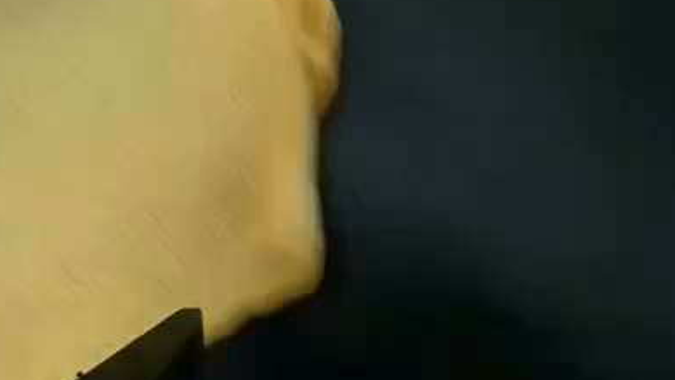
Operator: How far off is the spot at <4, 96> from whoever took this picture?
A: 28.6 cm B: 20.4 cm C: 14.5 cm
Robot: C
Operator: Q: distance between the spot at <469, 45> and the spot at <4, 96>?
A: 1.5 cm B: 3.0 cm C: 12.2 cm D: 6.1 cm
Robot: C
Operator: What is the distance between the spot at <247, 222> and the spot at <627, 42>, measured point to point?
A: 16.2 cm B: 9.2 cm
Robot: B
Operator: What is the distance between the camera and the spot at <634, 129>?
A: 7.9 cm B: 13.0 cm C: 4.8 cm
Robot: B
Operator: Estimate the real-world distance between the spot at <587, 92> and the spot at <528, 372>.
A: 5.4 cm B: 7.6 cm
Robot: B
